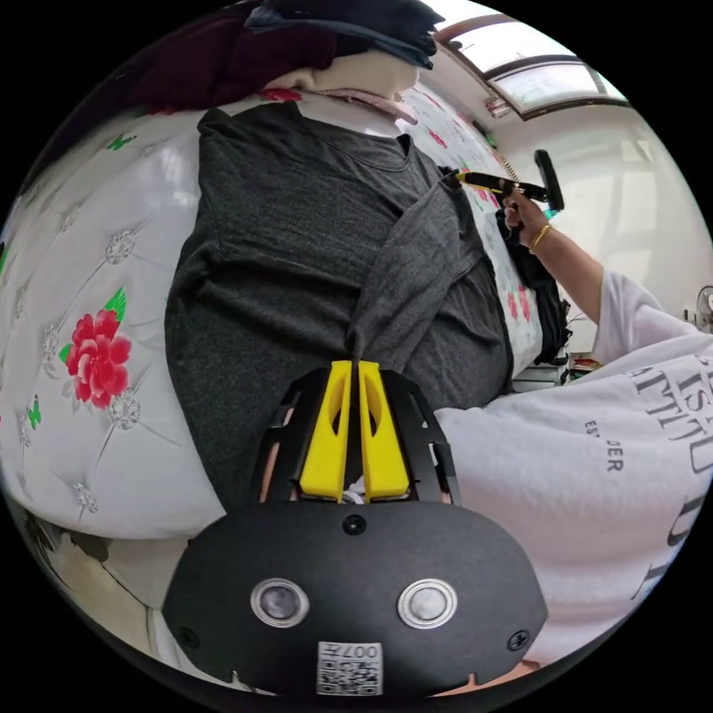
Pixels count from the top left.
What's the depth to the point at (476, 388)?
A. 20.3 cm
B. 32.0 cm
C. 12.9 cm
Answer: B
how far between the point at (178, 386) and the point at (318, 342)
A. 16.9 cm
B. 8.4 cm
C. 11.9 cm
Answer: C
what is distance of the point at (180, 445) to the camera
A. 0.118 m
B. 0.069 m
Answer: A
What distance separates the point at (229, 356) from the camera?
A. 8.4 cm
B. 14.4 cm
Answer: B
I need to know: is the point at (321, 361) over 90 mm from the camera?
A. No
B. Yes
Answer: B
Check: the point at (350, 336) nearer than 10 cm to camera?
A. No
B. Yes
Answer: A
